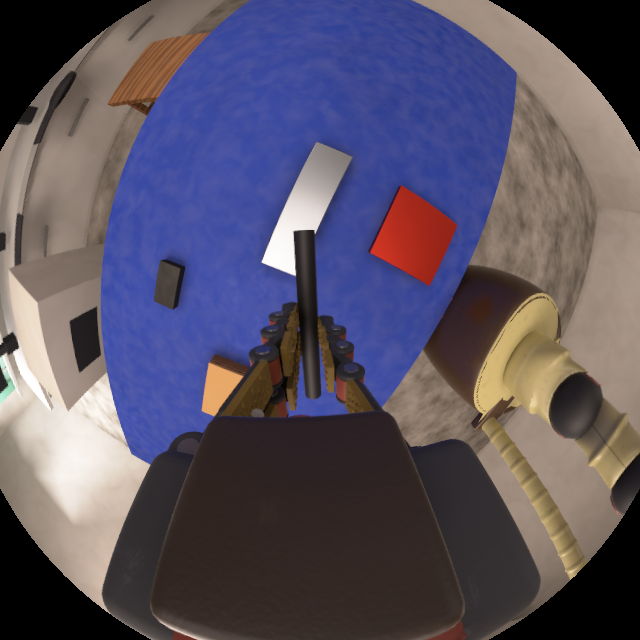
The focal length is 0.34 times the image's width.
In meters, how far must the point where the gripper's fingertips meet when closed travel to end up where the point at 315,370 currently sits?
0.038

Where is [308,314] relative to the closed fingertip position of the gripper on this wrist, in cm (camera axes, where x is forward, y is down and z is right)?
(0.0, -1.6, 0.0)

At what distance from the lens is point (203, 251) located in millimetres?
396

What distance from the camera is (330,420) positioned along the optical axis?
3.1 cm

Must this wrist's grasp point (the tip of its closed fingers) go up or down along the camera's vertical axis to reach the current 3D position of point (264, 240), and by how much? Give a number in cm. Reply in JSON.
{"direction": "up", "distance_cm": 16.8}

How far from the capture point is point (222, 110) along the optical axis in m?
0.276

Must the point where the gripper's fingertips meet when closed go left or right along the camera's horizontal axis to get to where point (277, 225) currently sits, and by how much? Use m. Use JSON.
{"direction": "left", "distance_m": 0.069}

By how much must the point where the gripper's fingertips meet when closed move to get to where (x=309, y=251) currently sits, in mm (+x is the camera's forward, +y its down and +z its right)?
(-17, -61, 1)

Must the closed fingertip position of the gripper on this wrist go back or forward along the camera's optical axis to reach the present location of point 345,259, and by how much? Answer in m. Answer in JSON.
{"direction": "forward", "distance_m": 0.255}

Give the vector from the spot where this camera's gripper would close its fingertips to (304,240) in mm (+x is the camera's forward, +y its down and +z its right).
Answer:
(-21, -69, -3)

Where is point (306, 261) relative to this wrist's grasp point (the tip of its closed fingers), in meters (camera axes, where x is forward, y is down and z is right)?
(-0.015, -0.054, -0.001)

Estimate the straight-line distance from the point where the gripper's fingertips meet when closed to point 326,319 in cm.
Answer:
1.9

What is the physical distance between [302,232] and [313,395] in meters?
0.143

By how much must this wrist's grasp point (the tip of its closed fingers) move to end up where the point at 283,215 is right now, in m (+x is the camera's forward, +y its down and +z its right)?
(0.193, -0.202, -0.058)

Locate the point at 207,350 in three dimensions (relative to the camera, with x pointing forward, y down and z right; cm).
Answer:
(48.1, 7.5, -27.5)

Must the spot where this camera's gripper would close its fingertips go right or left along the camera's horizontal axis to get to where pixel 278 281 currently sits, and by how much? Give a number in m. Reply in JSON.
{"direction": "left", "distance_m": 0.076}

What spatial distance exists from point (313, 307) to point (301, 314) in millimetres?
11

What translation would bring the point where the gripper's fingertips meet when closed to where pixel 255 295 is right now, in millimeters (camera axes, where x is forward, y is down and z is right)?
(271, -63, -126)

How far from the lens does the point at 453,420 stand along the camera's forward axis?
188.7 centimetres
